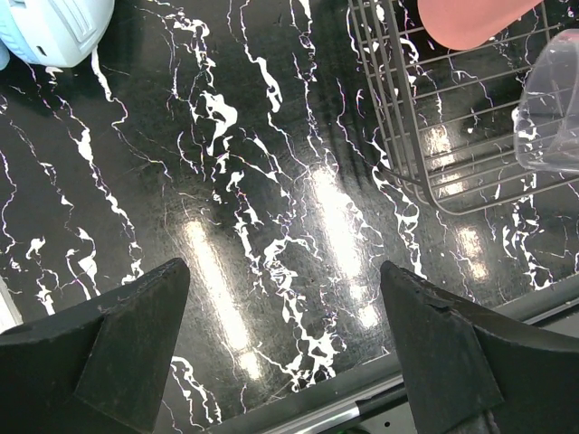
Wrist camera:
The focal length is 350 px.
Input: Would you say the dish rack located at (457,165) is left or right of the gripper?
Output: The dish rack located at (457,165)? right.
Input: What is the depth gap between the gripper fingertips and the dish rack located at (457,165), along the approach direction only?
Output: Close to 201 mm.
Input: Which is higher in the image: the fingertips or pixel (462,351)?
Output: The fingertips are higher in the image.
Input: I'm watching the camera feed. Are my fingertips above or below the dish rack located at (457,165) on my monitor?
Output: In the photo, the fingertips are below the dish rack located at (457,165).
